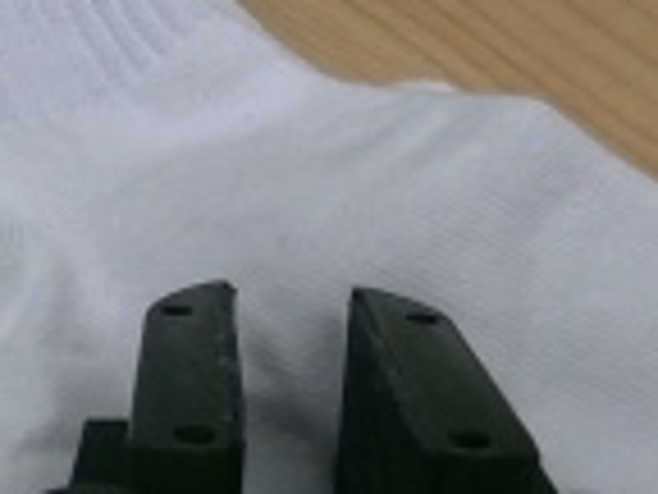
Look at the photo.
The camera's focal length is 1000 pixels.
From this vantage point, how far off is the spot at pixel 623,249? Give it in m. 0.131 m
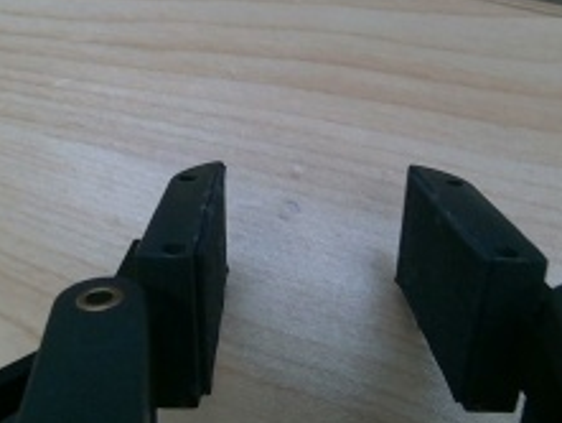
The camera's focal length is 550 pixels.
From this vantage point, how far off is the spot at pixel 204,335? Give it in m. 0.075 m
